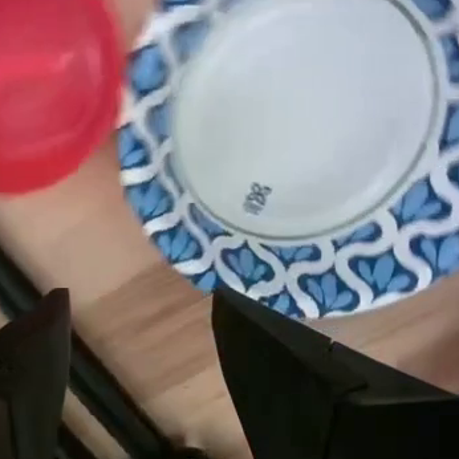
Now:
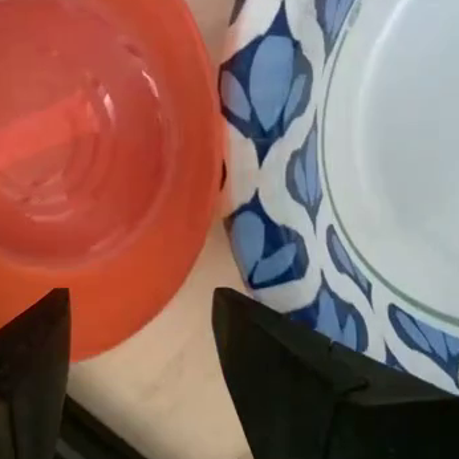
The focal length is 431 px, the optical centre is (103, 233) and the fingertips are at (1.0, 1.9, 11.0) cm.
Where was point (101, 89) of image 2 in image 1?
[65, 50]
